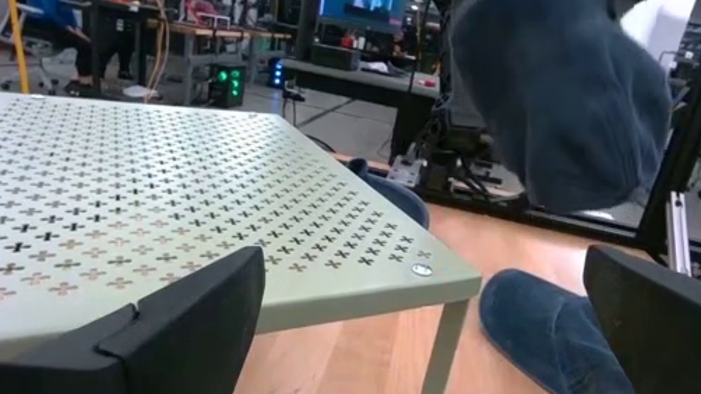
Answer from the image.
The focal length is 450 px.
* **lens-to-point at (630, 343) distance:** 9 cm
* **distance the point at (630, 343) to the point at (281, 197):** 20 cm
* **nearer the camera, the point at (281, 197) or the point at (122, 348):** The point at (122, 348)
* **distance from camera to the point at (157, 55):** 487 cm
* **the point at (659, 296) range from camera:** 8 cm
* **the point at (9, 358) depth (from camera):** 13 cm
